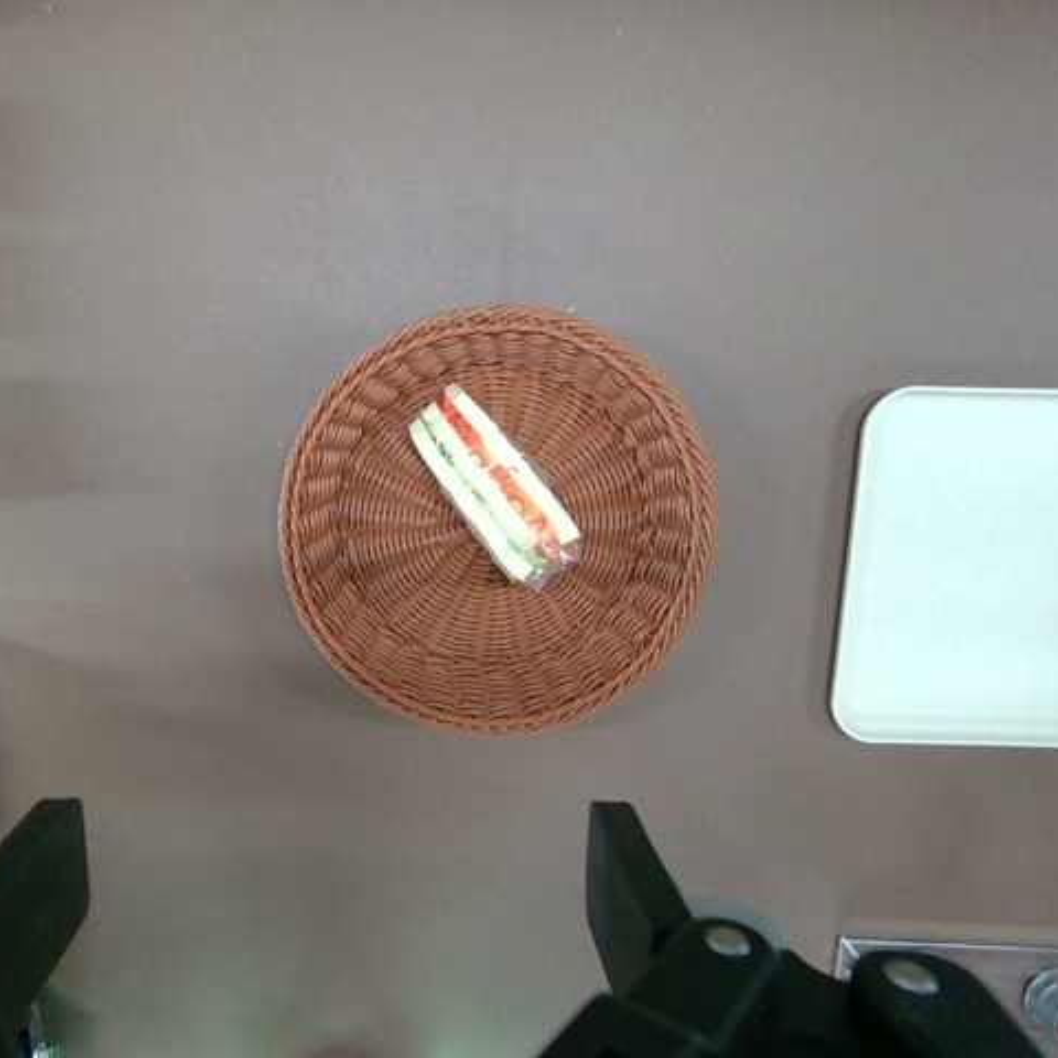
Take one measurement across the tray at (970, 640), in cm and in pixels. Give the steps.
Real size ≈ 26.6 cm
Edge pixels: (968, 744), (976, 389)
Size in the image = √((976 - 968)² + (744 - 389)²) = 355 px
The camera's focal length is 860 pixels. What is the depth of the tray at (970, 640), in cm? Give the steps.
Distance = focal length × real size / size in the image = 860 × 26.6 / 355 = 64.4 cm
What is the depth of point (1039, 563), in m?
0.620
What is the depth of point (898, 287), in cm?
59.2
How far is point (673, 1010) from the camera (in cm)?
9.0
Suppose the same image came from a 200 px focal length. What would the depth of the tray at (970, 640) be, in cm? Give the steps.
Distance = focal length × real size / size in the image = 200 × 26.6 / 355 = 15.0 cm
